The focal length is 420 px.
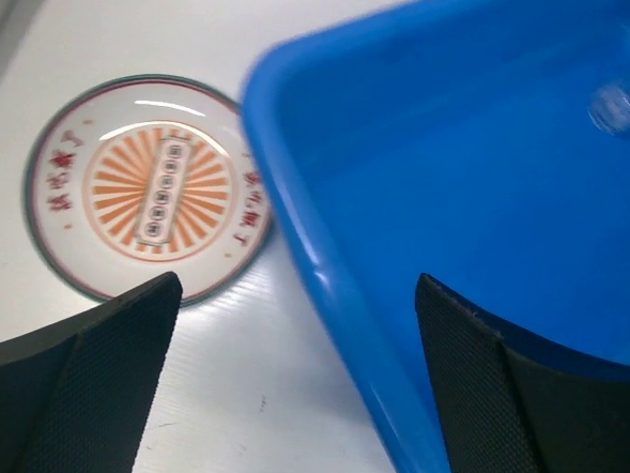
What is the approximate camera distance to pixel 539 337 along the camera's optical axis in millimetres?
89

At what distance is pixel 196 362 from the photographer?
0.34 meters

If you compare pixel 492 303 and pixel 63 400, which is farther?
pixel 492 303

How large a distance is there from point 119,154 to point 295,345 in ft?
0.72

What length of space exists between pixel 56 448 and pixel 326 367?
29.1cm

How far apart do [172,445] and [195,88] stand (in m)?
0.29

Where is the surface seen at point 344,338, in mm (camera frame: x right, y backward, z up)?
(16, -220, -53)

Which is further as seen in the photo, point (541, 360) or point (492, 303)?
point (492, 303)

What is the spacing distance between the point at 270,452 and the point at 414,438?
165 millimetres

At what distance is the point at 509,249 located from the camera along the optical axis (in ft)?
1.31

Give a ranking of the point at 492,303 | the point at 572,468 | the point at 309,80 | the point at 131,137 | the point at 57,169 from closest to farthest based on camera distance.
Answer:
the point at 572,468, the point at 309,80, the point at 57,169, the point at 131,137, the point at 492,303

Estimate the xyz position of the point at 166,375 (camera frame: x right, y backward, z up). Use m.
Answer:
(-0.119, -0.334, -0.111)

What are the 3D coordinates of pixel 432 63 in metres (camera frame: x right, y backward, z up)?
(0.095, -0.339, 0.140)

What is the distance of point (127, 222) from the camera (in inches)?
13.53

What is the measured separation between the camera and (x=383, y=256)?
37.7cm

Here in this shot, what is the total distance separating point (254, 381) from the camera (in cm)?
34.4

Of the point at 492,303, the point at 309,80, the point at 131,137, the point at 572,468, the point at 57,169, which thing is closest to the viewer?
the point at 572,468

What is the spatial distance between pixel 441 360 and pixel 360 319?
4.05 inches

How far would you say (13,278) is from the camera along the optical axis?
0.33m

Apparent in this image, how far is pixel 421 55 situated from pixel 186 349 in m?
0.29

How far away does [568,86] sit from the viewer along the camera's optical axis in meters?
0.44

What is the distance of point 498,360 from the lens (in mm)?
83

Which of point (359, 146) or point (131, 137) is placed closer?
point (131, 137)
